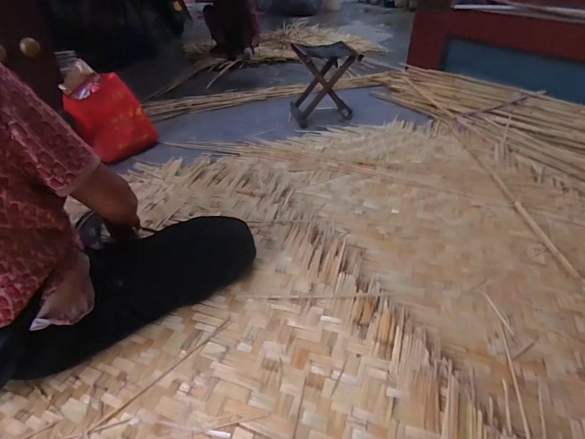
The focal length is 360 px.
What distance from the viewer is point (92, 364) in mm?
715

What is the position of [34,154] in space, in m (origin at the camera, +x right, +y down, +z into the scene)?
(-0.378, -0.095, 0.522)

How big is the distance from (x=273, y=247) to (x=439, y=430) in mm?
546

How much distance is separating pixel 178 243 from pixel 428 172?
3.125ft

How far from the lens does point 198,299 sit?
33.52 inches

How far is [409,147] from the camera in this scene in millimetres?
1504

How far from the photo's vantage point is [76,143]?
58.5 centimetres

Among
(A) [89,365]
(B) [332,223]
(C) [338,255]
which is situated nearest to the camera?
(A) [89,365]

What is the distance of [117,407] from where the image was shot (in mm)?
648

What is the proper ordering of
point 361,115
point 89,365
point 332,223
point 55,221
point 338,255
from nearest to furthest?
point 55,221 → point 89,365 → point 338,255 → point 332,223 → point 361,115

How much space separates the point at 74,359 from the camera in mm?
711

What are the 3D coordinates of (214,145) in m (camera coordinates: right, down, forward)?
(-0.339, -0.323, 1.558)

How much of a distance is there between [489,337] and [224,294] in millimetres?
589

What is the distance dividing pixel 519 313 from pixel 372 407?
1.435 feet

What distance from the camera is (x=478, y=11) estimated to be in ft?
6.000

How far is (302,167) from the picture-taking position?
1.359 metres

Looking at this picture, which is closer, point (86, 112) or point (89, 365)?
point (89, 365)

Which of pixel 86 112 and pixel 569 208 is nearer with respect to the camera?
pixel 569 208

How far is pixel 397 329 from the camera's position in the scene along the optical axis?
0.728m

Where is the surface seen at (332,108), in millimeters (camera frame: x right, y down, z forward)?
(200, -552, 1793)

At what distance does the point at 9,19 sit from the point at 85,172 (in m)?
0.877

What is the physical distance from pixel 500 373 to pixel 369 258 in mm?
389

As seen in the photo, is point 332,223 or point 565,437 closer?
point 565,437
